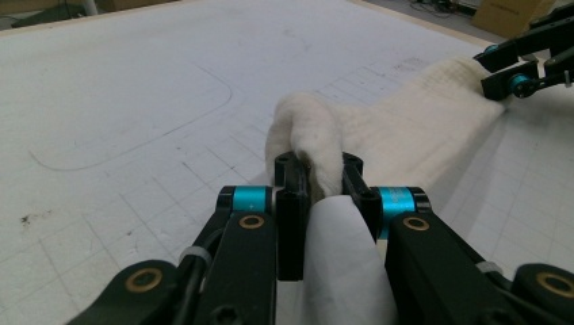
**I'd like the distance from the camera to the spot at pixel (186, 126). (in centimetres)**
That's 21.3 centimetres.

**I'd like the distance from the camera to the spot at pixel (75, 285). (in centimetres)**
That's 12.8 centimetres.

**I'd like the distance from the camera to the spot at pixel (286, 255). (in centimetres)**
That's 8.3 centimetres.

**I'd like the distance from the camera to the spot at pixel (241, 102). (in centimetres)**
That's 24.1 centimetres.

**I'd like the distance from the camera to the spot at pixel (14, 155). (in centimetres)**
That's 17.8 centimetres.

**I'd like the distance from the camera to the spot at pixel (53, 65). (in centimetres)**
That's 25.6 centimetres.

